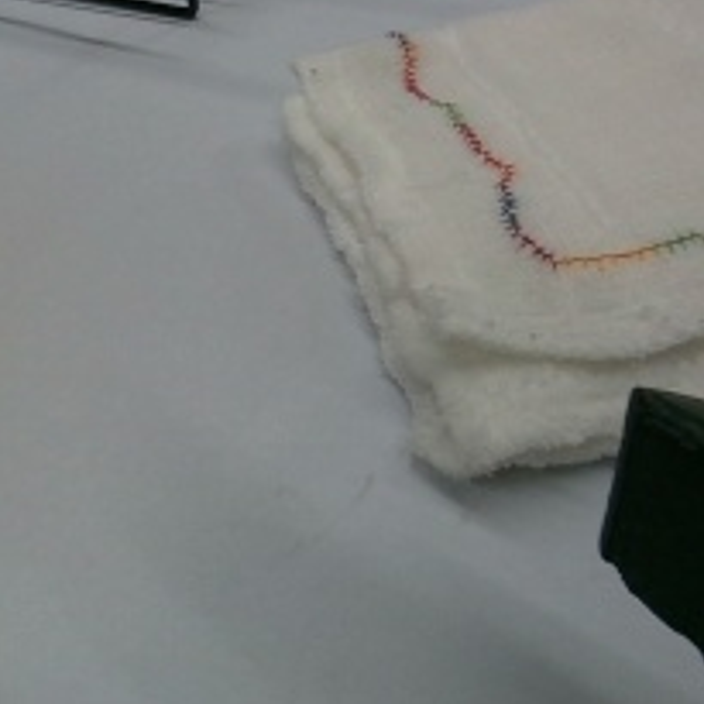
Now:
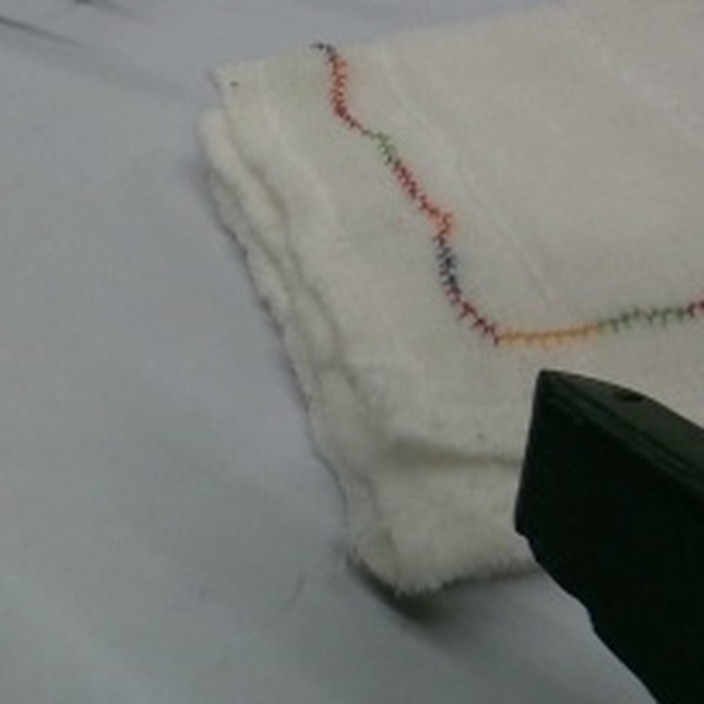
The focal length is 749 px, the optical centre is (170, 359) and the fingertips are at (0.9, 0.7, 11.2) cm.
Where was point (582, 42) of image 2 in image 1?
[646, 11]
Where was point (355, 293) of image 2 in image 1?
[420, 233]
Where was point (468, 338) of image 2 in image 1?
[527, 264]
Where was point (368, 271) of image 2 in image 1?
[433, 215]
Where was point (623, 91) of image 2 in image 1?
[686, 48]
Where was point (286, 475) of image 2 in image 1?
[356, 396]
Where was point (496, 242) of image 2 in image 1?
[556, 184]
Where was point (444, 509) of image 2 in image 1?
[498, 399]
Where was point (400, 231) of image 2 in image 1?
[464, 181]
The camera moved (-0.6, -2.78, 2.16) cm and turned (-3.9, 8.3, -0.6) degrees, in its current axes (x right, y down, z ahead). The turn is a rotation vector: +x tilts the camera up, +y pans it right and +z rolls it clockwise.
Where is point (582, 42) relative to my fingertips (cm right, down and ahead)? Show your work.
Match in image 1: (646, 11)
Lens distortion: small
Corrected for the turn = (646, 11) rotated by (3.9, -8.3, 0.6) degrees = (522, -19)
Parallax in y = -19 − 42 = -61 px
Pixels from centre = -19 − 359 = -378 px
Depth = (focal length × move down − pixels from centre × move ahead) ÷ parallax = (749 × (-2.78) − (-378) × 2.16) ÷ (-61) = (-2082.22 − (-816.48)) ÷ (-61) = -1265.74 ÷ (-61) = 20.7 cm
Right of the camera ≈ 11.5 cm
Down from the camera ≈ -8.9 cm
From the fingertips = (right, down, depth) − fingertips = (11.5, -8.9, 20.7) − (0.9, 0.7, 11.2) = (10.6, -9.6, 9.5) cm
Would closing now pinch that exact spot? no
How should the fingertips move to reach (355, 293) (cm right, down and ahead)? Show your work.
Match in image 1: (420, 233)
Lens distortion: small
Corrected for the turn = (420, 233) rotated by (3.9, -8.3, 0.6) degrees = (308, 187)
Parallax in y = 187 − 293 = -106 px
Pixels from centre = 187 − 359 = -172 px
Depth = (focal length × move down − pixels from centre × move ahead) ÷ parallax = (749 × (-2.78) − (-172) × 2.16) ÷ (-106) = (-2082.22 − (-371.52)) ÷ (-106) = -1710.7 ÷ (-106) = 16.1 cm
Right of the camera = (x − centre x) × depth ÷ focal length = (355 − 170) × 16.1 ÷ 749 = 4.0 cm
Down from the camera = (y − centre y) × depth ÷ focal length = (293 − 359) × 16.1 ÷ 749 = -1.4 cm
From the fingertips = (right, down, depth) − fingertips = (4.0, -1.4, 16.1) − (0.9, 0.7, 11.2) = (3.1, -2.1, 4.9) cm
Would closing now pinch that exact spot? no
